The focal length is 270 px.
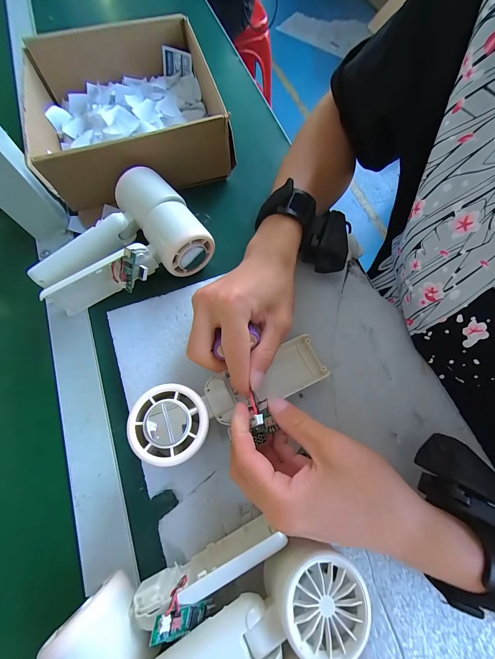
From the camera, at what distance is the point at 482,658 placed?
193 mm

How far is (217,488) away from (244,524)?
33 millimetres

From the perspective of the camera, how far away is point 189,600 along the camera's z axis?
0.559 feet

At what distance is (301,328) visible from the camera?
27.7cm

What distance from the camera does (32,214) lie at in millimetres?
287

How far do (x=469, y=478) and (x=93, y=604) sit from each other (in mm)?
258

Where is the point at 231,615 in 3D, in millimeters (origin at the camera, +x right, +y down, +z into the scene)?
(-10, 177, 168)

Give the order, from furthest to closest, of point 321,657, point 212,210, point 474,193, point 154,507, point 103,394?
point 212,210 → point 103,394 → point 154,507 → point 474,193 → point 321,657

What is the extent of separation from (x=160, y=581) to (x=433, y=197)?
13.50 inches

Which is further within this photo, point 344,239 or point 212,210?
point 212,210

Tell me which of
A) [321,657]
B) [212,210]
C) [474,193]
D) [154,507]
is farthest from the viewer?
[212,210]

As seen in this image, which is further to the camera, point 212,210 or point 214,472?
point 212,210

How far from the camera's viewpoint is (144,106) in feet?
1.118

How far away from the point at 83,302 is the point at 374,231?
4.364ft

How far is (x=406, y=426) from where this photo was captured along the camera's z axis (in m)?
0.244

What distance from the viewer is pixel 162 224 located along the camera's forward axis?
280 mm

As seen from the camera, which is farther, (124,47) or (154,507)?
(124,47)

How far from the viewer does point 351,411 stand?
252mm

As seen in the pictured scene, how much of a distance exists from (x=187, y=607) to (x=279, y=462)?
102mm

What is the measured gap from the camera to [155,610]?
16.9 cm

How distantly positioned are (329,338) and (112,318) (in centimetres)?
21.7

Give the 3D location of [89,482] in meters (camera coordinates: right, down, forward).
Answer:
(-0.137, 0.133, 0.237)

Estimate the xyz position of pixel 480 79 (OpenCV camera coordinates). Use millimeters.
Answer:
(146, -156, 170)
